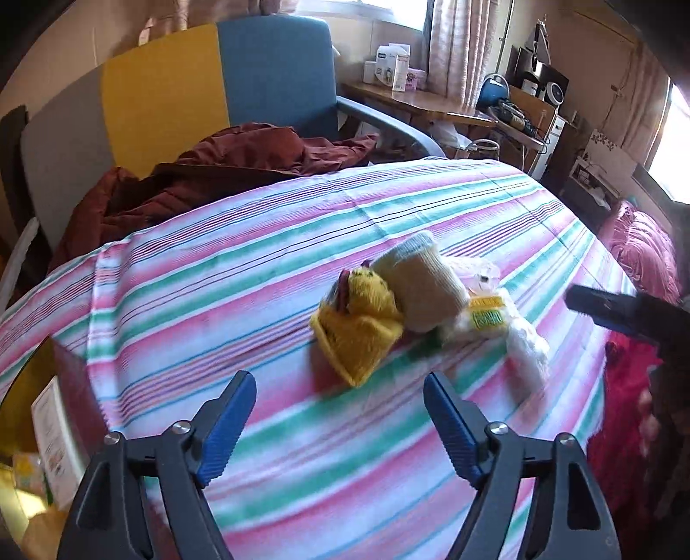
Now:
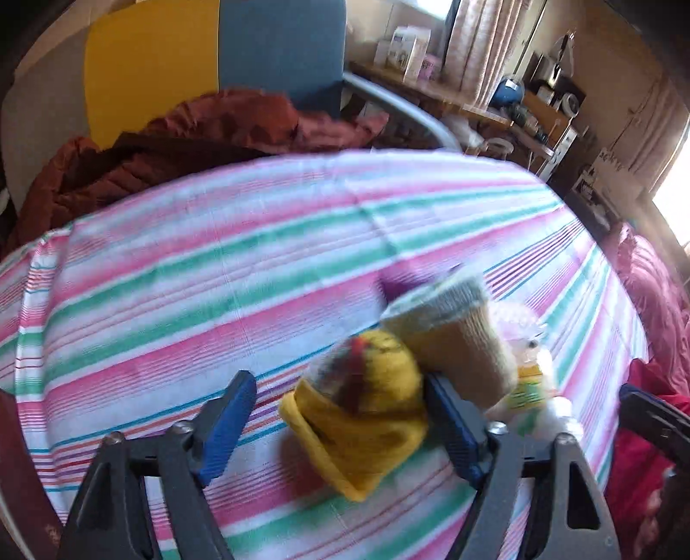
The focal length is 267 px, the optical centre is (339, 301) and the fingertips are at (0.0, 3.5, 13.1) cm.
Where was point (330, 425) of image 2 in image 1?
[332, 324]
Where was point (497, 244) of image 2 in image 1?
[469, 224]
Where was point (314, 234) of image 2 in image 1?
[326, 227]
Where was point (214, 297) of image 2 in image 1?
[262, 269]
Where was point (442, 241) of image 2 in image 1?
[422, 225]
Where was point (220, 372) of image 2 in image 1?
[269, 313]
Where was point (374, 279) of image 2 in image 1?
[370, 252]
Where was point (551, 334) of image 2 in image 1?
[520, 286]
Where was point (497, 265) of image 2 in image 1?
[468, 238]
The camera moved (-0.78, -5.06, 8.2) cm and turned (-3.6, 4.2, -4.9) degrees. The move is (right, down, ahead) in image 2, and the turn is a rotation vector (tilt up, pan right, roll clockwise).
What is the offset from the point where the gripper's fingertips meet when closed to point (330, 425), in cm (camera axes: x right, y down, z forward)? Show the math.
In image 1: (332, 324)
Lens distortion: too large to triangulate
Depth by eye: about 10.1 cm
Right of the camera: about -0.4 cm
Down from the camera: about 5.1 cm
Offset = (right, down, depth) - fingertips = (-0.4, 5.1, 10.1) - (0.0, 3.5, 13.1) = (-0.4, 1.6, -3.0) cm
Between the fingers? maybe
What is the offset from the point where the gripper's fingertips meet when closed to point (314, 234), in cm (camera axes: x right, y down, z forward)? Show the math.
In image 1: (326, 227)
Lens distortion: small
Corrected for the turn = (326, 227) rotated by (3.6, -4.2, 4.9) degrees = (313, 206)
Shift in y = 206 - 234 = -28 px
Pixels from centre = 206 - 301 = -95 px
Depth = (focal length * move down - pixels from centre * move ahead) / shift = (267 * (-5.06) - (-95) * 8.2) / (-28) = (-1351.02 - (-779)) / (-28) = -572.02 / (-28) = 20.4 cm
Right of the camera: about -2.0 cm
Down from the camera: about -5.3 cm
Offset = (right, down, depth) - fingertips = (-2.0, -5.3, 20.4) - (0.0, 3.5, 13.1) = (-2.0, -8.8, 7.3) cm
Between the fingers? no
